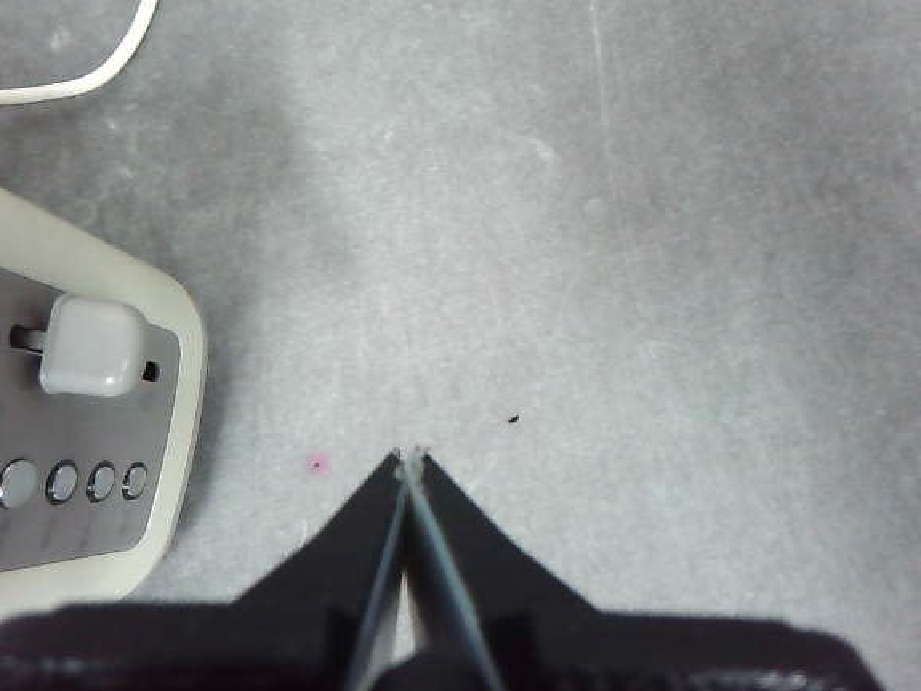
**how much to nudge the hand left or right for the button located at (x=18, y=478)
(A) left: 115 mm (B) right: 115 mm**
(A)

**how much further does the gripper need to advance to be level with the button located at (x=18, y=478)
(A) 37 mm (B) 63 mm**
(B)

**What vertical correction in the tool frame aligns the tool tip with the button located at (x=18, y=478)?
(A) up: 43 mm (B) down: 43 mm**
(B)

